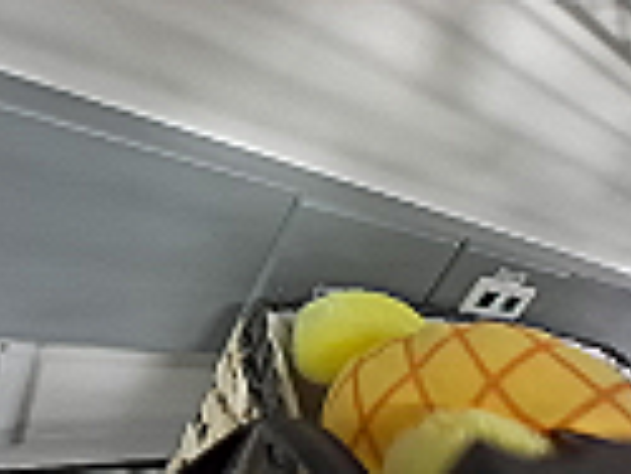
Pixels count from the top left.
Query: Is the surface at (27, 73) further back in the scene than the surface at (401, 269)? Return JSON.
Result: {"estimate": false}
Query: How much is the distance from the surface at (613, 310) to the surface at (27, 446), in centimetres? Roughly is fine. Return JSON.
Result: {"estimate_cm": 53}
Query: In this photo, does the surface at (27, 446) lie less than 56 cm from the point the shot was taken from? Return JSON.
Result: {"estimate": true}
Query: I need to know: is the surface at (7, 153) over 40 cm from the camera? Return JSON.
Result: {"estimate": false}
